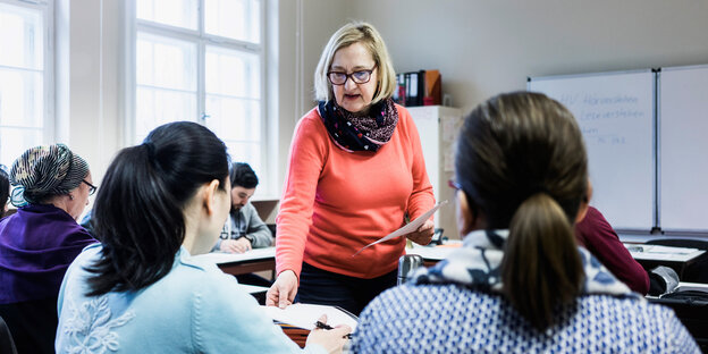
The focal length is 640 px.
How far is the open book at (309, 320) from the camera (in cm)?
154.3
